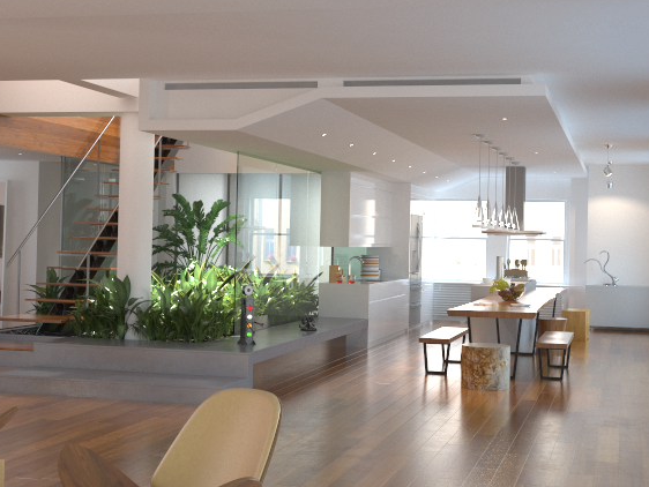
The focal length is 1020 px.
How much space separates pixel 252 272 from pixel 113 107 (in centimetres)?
228

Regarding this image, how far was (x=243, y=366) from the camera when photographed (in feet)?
29.6

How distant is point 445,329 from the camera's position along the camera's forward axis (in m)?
11.6

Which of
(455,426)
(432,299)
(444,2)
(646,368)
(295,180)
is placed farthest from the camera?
(432,299)

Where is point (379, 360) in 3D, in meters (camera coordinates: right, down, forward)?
(0.63, 1.34, 11.75)

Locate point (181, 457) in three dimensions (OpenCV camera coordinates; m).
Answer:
(-0.59, 0.88, 4.28)

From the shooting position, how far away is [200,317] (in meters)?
9.95

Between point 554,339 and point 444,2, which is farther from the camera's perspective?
point 554,339

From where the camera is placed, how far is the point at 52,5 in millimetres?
5689

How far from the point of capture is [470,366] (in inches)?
376

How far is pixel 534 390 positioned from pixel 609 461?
3.07 m

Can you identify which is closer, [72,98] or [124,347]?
[124,347]

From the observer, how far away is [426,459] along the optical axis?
254 inches

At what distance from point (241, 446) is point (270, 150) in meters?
6.48

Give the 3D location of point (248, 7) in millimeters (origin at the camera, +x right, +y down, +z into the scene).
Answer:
(-408, -1282, 5574)

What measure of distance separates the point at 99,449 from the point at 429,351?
265 inches

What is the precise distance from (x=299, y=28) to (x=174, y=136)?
3043 mm

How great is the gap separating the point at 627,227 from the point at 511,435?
1017 cm

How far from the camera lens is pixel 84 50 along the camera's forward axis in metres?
7.50

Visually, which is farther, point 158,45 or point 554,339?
point 554,339

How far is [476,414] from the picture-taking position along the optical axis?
814 cm

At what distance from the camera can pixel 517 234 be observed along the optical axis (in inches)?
583

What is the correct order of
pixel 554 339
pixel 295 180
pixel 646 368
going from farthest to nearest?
1. pixel 295 180
2. pixel 646 368
3. pixel 554 339
